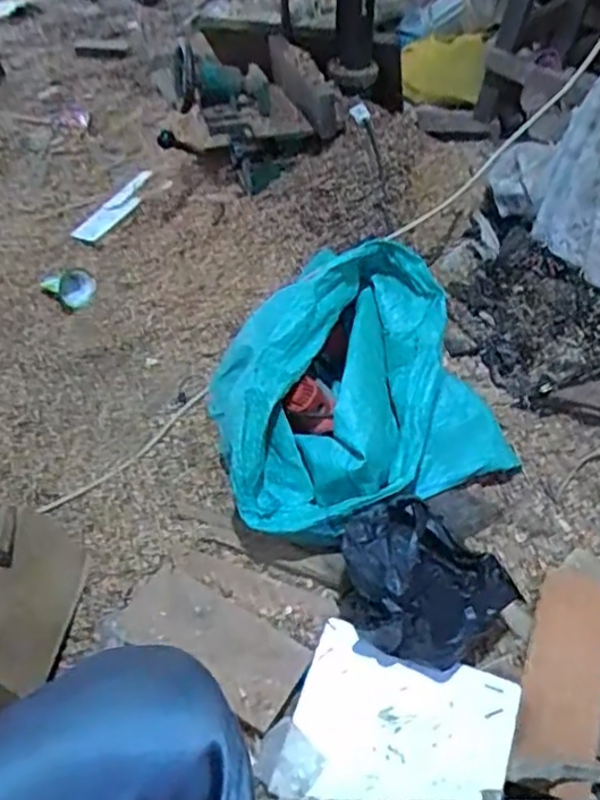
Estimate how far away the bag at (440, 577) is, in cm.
78.0
